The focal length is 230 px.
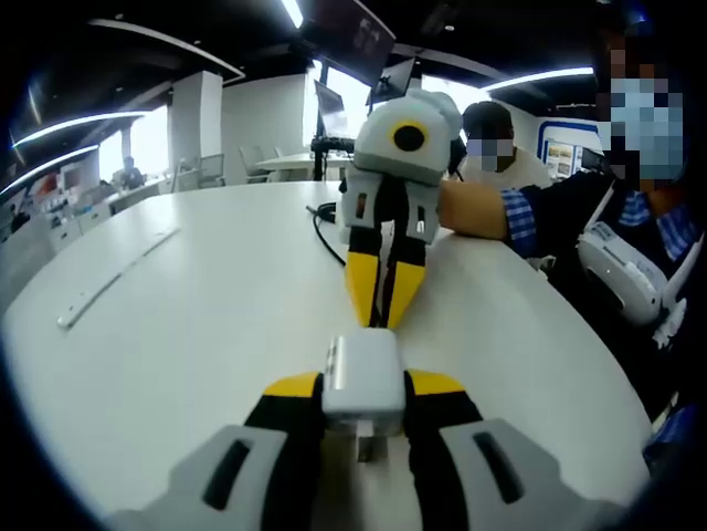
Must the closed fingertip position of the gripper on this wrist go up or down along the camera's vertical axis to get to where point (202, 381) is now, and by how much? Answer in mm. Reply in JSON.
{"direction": "down", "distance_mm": 22}

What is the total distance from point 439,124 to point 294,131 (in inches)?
196.03

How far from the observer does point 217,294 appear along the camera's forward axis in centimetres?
18.5

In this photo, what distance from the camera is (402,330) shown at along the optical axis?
0.16m

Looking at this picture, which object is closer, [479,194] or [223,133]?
[479,194]

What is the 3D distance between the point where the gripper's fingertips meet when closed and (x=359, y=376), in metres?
0.04

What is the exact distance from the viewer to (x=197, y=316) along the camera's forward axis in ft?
0.51

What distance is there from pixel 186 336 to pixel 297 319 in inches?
3.66

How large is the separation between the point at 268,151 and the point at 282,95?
4.190ft

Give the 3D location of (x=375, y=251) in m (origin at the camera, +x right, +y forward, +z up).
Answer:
(0.010, 0.154, 0.009)

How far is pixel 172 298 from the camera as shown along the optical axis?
6.77 inches

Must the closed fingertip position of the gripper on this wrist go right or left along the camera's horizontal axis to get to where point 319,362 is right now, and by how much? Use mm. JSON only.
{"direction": "left", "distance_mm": 22}

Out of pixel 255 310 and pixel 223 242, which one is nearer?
pixel 255 310

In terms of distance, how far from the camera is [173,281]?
0.20 meters

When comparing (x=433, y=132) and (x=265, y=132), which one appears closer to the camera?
(x=433, y=132)

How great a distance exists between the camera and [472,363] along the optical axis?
0.13 metres

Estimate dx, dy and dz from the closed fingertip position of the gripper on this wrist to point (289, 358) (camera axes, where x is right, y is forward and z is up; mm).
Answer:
(-42, 11, -9)

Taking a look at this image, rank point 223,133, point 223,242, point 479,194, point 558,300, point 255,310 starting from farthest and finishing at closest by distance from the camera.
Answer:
point 223,133 → point 479,194 → point 223,242 → point 558,300 → point 255,310

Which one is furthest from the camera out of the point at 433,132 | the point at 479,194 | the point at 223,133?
the point at 223,133

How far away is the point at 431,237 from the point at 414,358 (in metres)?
0.09

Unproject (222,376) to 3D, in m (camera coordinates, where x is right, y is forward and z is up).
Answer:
(-0.085, 0.114, -0.069)

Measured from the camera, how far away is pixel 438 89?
12.290 feet

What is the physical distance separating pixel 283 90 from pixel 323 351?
5.37 metres

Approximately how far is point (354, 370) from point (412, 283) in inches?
3.01

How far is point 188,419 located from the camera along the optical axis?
0.267ft

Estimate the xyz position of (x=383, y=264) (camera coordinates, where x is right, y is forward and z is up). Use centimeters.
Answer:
(2.7, 25.3, 0.0)

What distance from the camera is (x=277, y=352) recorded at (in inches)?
5.47
